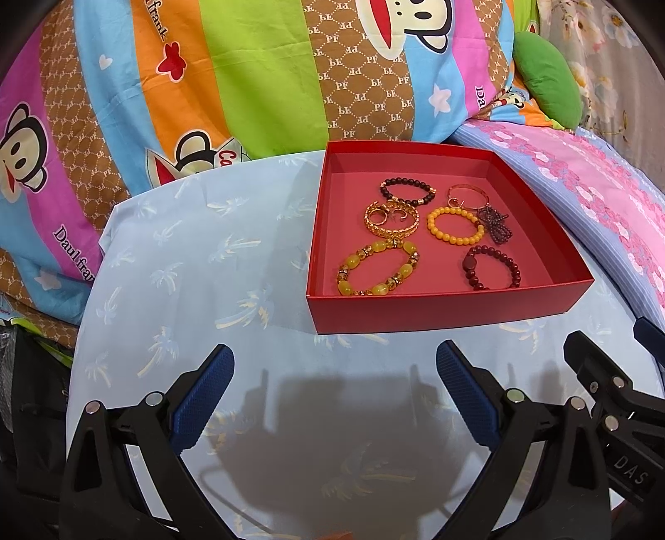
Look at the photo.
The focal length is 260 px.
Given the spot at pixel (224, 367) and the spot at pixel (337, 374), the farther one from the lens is the spot at pixel (337, 374).
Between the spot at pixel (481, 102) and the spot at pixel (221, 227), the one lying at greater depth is the spot at pixel (481, 102).
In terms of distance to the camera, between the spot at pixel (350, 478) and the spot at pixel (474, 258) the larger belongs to the spot at pixel (474, 258).
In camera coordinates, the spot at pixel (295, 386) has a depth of 16.0 cm.
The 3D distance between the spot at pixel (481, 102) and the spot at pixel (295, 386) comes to 56.4 cm.
